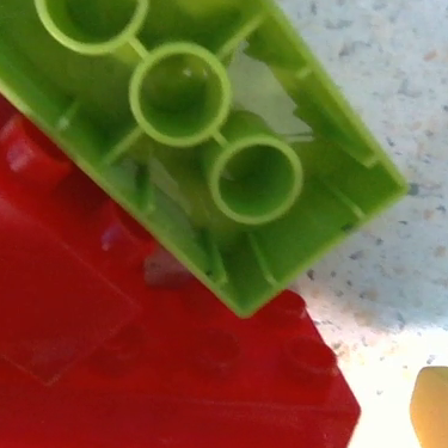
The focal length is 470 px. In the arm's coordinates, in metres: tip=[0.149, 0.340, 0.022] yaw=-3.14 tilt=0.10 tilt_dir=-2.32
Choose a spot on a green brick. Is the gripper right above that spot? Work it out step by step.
Green brick: at (154, 93)
Where the gripper would land: (186, 391)
Error right in the picture ≈ -0.005 m
Error up in the picture ≈ 0.057 m
Picture right, in the arm's axes = (cos(yaw), sin(yaw)) = (cos(-3.14), sin(-3.14)) = (-1.000, -0.002)
Picture up, in the arm's axes = (-sin(yaw), cos(yaw)) = (0.002, -1.000)
Move = error right × picture right + error up × picture up = -0.005 × (-1.000, -0.002) + 0.057 × (0.002, -1.000) = (0.005, -0.057) m
Goal = tip + move = (0.149, 0.340) + (0.005, -0.057) = (0.154, 0.283) m
Distance to move = √(0.005² + (-0.057)²) = 0.057 m
Lined up (within 0.02 m)? 0.057 ≥ 0.02, so no
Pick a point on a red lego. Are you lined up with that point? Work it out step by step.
Red lego: at (96, 380)
Where the gripper would land: (186, 391)
Error right in the picture ≈ -0.015 m
Error up in the picture ≈ 0.016 m
Picture right, in the arm's axes = (cos(yaw), sin(yaw)) = (cos(-3.14), sin(-3.14)) = (-1.000, -0.002)
Picture up, in the arm's axes = (-sin(yaw), cos(yaw)) = (0.002, -1.000)
Move = error right × picture right + error up × picture up = -0.015 × (-1.000, -0.002) + 0.016 × (0.002, -1.000) = (0.015, -0.016) m
Goal = tip + move = (0.149, 0.340) + (0.015, -0.016) = (0.164, 0.324) m
Distance to move = √(0.015² + (-0.016)²) = 0.022 m
Lined up (within 0.02 m)? 0.022 ≥ 0.02, so no
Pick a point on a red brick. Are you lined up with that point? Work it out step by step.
Red brick: at (11, 272)
Where the gripper would land: (186, 391)
Error right in the picture ≈ -0.024 m
Error up in the picture ≈ 0.038 m
Picture right, in the arm's axes = (cos(yaw), sin(yaw)) = (cos(-3.14), sin(-3.14)) = (-1.000, -0.002)
Picture up, in the arm's axes = (-sin(yaw), cos(yaw)) = (0.002, -1.000)
Move = error right × picture right + error up × picture up = -0.024 × (-1.000, -0.002) + 0.038 × (0.002, -1.000) = (0.024, -0.038) m
Goal = tip + move = (0.149, 0.340) + (0.024, -0.038) = (0.173, 0.302) m
Distance to move = √(0.024² + (-0.038)²) = 0.045 m
Lined up (within 0.02 m)? 0.045 ≥ 0.02, so no
